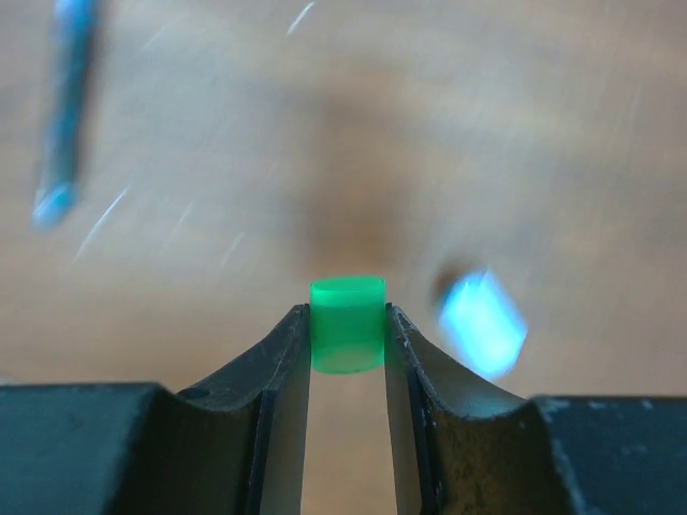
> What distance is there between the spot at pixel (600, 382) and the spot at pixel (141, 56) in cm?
About 24.9 cm
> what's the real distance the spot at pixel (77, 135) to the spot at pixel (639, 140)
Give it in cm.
About 22.5 cm
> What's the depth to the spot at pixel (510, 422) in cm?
About 3.7 cm
